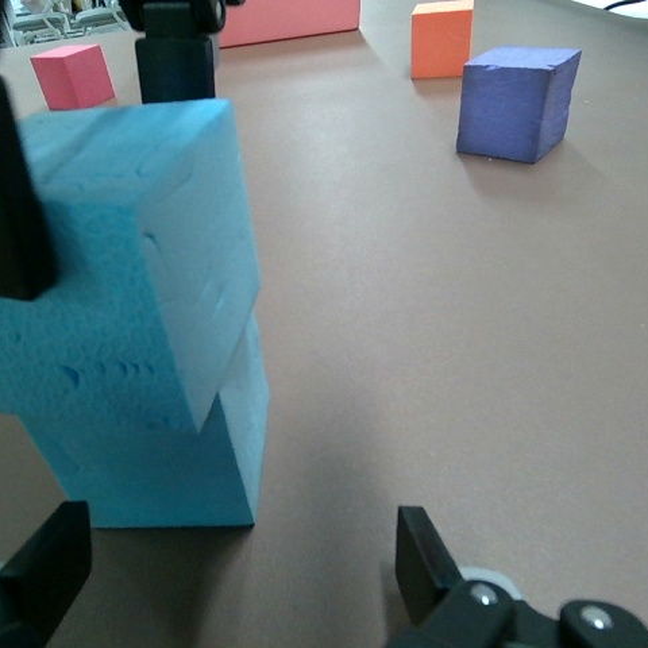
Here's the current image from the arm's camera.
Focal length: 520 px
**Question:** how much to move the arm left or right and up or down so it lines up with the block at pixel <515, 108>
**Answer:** 171 mm right; 185 mm up

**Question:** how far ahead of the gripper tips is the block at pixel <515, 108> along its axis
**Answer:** 211 mm

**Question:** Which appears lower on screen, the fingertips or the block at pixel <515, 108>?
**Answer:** the fingertips

